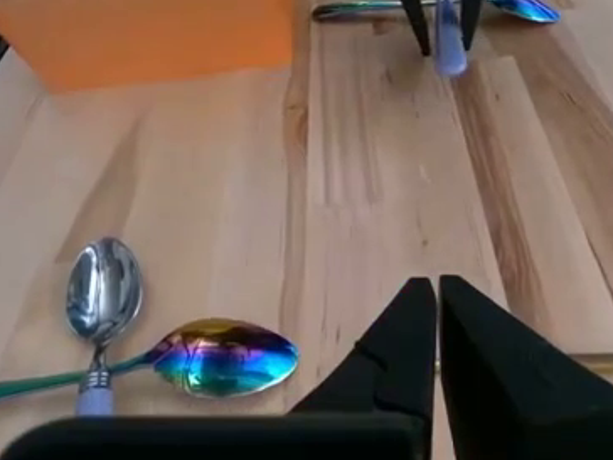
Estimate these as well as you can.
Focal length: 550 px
Give the depth of point (x=149, y=371) relative to the camera. I need it in millimetres.
239
Give the depth of the iridescent spoon located at (x=521, y=5) relative to the camera. I need it in millimetres.
348
Give the depth of point (x=484, y=336) relative to the camera. I need it in millimetres.
75
Give the depth of point (x=111, y=344) relative to the camera. I need it in millimetres.
252
Give the depth of point (x=416, y=12) relative to the camera. I need it in millimetres.
324
